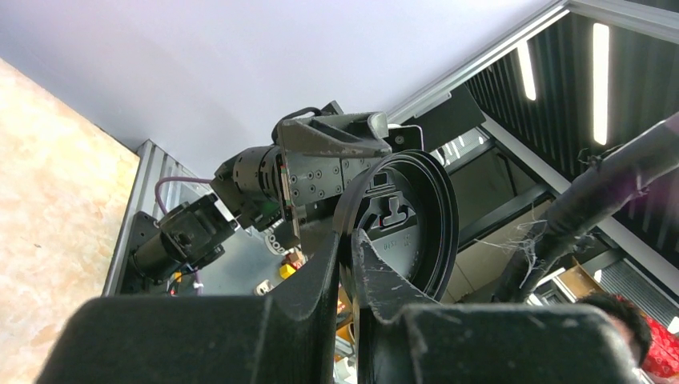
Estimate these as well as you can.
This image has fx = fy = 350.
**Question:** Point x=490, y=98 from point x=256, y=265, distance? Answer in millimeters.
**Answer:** Approx. 4097 millimeters.

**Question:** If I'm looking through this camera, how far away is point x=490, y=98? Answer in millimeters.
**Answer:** Approx. 4160 millimeters.

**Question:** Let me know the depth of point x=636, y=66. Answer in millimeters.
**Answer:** Approx. 2147 millimeters.

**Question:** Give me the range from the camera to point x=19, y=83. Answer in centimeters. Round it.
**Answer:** Approx. 51 centimeters.

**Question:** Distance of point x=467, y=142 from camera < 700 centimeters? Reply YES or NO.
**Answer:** YES.

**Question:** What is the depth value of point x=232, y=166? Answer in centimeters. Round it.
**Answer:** Approx. 36 centimeters.

